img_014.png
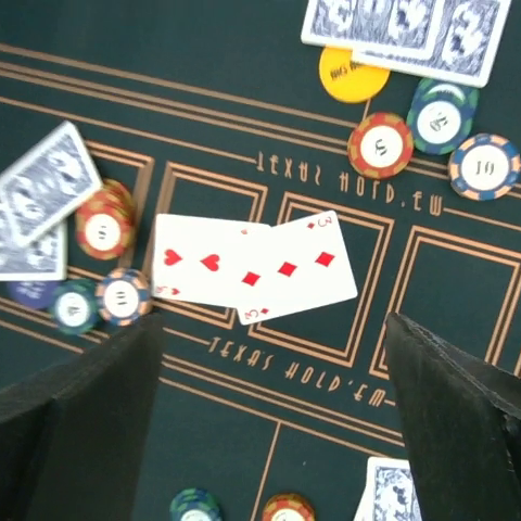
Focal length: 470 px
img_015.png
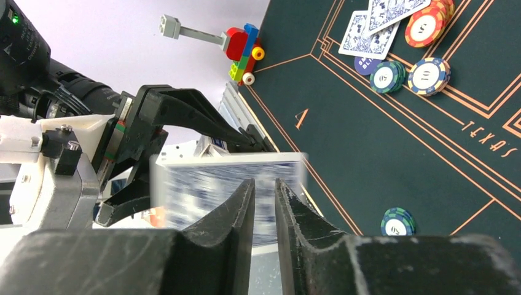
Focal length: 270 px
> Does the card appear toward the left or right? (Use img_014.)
left
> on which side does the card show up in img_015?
right
